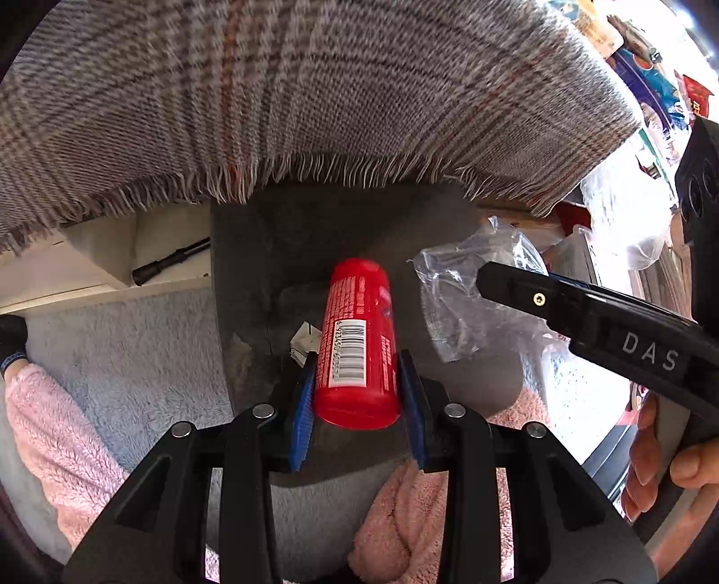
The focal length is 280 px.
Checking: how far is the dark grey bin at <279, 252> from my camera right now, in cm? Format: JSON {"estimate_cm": 14.9}
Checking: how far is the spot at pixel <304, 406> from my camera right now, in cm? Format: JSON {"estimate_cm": 8.4}
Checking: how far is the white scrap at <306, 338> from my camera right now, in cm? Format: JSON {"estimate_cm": 14.3}
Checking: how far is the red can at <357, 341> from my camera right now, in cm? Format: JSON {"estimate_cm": 10.8}
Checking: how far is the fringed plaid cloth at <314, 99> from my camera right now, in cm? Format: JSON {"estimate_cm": 9.5}
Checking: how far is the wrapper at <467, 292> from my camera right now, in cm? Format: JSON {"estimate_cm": 14.8}
